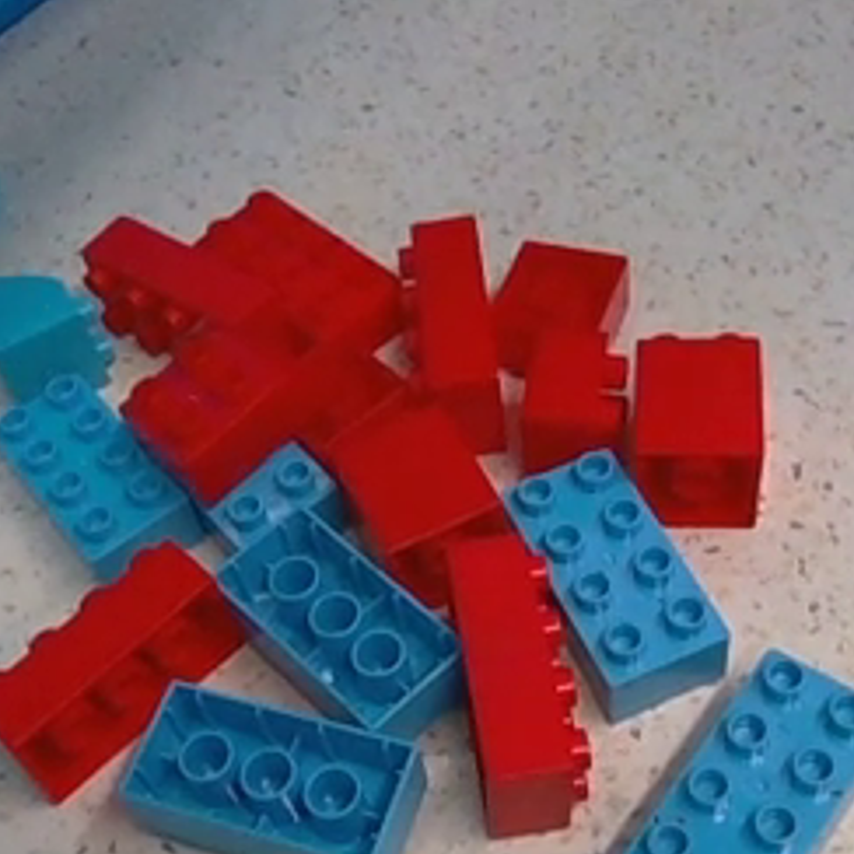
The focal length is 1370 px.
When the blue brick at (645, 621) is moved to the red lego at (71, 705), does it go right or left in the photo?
Left
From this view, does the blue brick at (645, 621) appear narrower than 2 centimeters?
No
